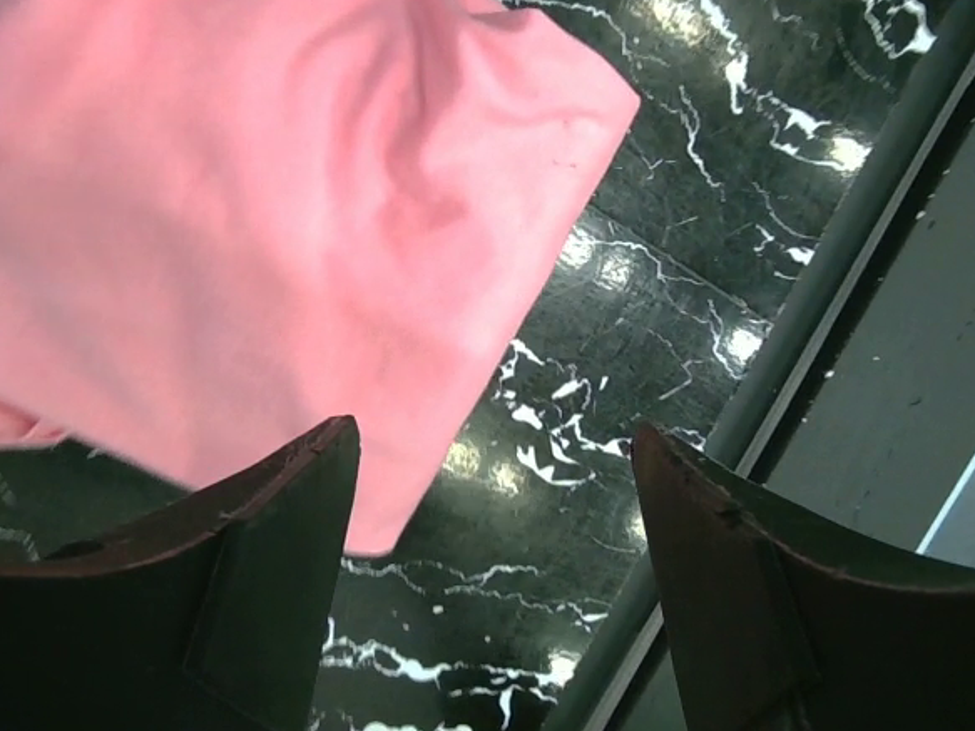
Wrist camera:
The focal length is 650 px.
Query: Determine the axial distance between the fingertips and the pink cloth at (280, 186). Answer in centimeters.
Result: 7.5
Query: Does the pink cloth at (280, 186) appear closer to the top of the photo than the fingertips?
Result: yes
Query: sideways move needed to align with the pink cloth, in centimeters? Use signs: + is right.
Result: -6.3
